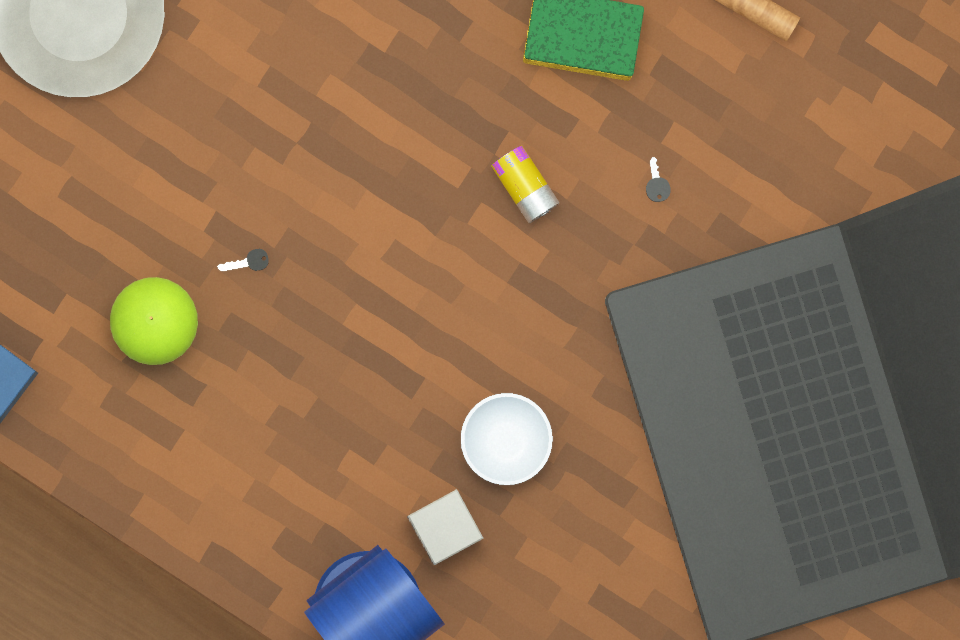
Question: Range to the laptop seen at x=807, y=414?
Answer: It's about 10.5 feet away.

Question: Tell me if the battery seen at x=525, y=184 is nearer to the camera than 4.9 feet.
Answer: No

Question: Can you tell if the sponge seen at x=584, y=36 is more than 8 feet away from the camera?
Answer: Yes

